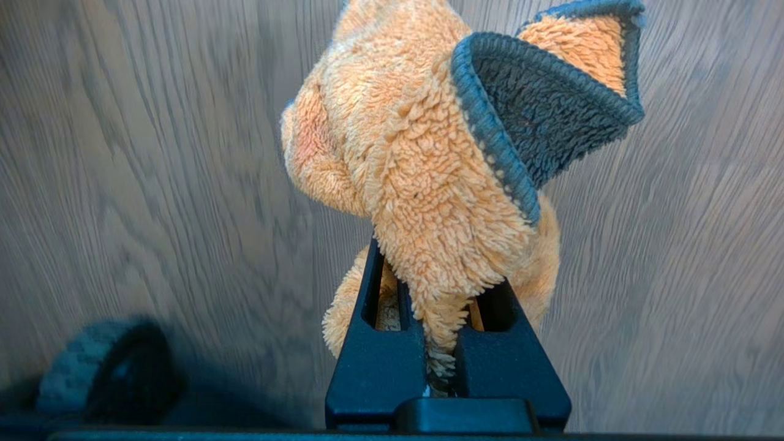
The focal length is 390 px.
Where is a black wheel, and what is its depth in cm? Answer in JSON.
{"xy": [113, 383], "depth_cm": 42.2}
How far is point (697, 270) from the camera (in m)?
0.422
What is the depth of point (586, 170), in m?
0.390
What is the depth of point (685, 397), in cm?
48.3
